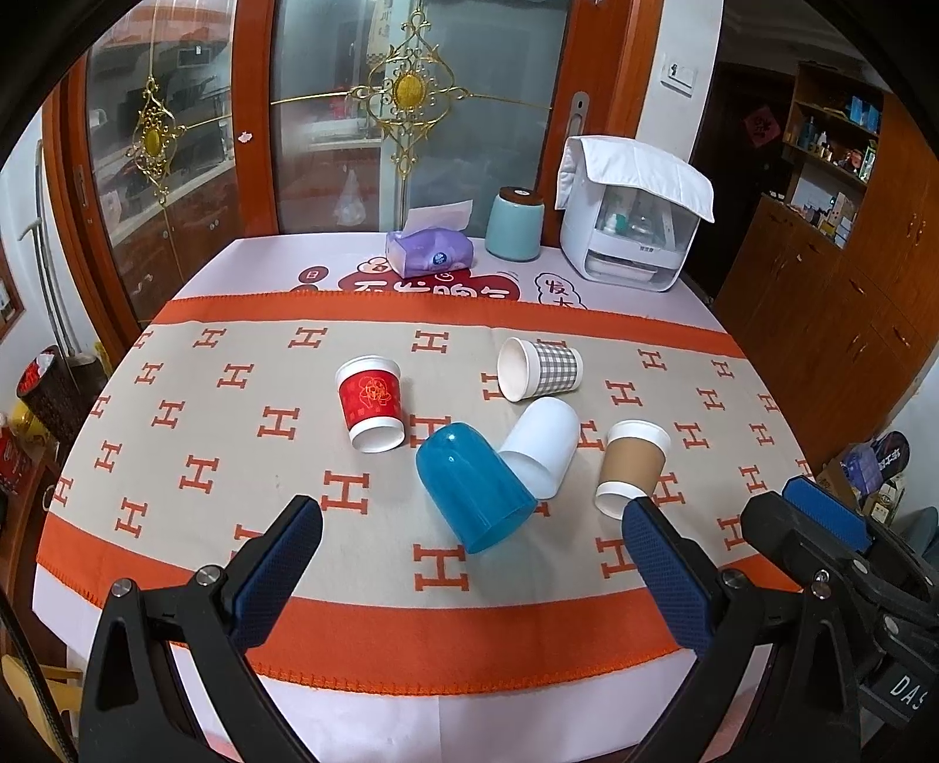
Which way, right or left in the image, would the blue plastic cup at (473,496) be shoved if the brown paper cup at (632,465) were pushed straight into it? left
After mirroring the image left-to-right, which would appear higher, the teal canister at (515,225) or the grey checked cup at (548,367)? the teal canister
